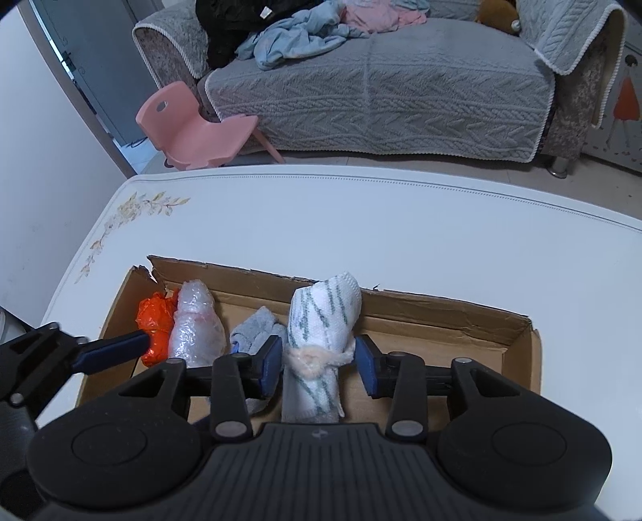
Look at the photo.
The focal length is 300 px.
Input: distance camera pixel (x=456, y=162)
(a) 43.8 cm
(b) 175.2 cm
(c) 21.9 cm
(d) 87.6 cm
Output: d
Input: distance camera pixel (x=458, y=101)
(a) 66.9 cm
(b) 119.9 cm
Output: a
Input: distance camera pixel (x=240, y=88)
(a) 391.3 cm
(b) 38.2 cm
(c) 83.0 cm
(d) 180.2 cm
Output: c
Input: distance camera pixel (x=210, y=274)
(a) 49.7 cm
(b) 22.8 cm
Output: b
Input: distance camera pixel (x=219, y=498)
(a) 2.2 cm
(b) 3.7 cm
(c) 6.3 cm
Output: b
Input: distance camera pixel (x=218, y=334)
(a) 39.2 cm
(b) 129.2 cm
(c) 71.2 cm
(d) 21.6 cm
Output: d
